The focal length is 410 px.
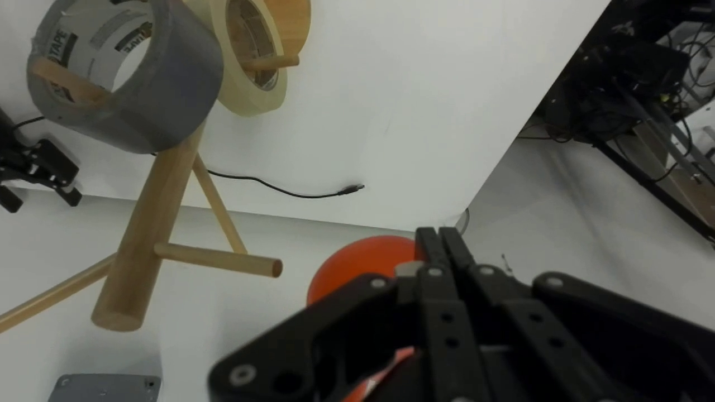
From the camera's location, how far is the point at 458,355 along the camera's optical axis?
0.085 meters

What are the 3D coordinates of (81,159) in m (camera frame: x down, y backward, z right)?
(-0.060, -0.579, -0.391)

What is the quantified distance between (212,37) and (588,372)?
277 mm

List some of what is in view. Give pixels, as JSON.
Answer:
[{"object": "black cable", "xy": [279, 189]}, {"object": "cup", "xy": [358, 259]}]

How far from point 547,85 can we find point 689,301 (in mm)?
654

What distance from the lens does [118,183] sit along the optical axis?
62.4cm

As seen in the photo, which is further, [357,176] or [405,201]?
[405,201]

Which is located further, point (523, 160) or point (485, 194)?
point (523, 160)

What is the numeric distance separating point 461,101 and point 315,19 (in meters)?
0.208

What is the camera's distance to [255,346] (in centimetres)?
9.5

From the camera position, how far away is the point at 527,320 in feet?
0.317

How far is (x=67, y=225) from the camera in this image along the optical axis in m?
0.642

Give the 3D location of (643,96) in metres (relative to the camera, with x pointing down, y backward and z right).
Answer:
(-0.219, -0.855, 0.592)

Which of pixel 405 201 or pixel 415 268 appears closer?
pixel 415 268

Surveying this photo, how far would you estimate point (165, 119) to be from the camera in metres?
0.247

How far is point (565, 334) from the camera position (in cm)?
9.2

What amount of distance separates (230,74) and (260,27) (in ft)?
0.271

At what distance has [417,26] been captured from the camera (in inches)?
17.71
